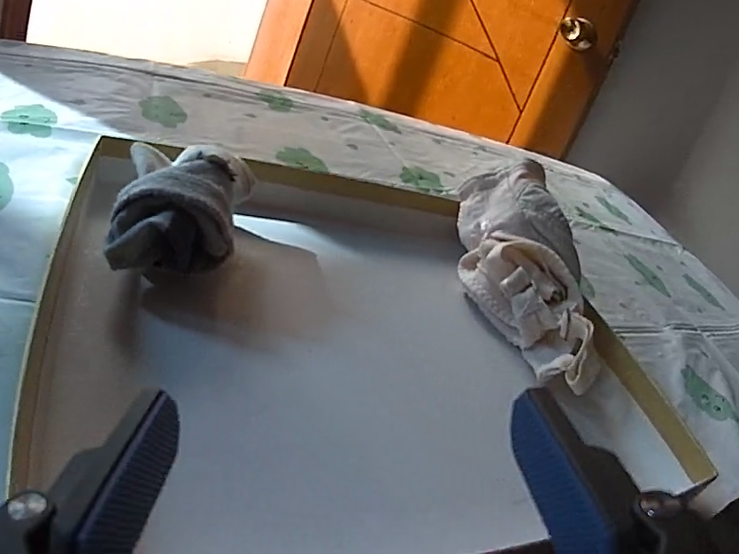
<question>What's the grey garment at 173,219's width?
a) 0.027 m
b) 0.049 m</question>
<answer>b)</answer>
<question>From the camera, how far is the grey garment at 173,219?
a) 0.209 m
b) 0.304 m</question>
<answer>a)</answer>
